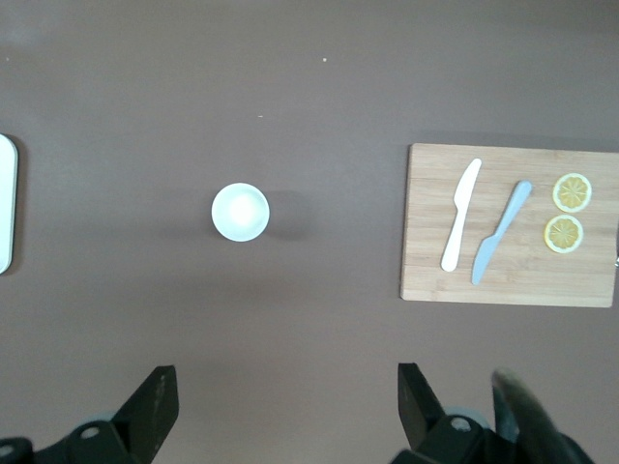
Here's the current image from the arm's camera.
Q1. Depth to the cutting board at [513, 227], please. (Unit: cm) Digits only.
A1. 56.4

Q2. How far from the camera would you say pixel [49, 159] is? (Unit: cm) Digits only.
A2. 56.3

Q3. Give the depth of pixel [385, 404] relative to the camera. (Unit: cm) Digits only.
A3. 59.7

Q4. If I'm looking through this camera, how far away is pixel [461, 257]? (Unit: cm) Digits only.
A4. 56.7

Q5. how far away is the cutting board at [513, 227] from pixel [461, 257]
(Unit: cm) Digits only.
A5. 8.9

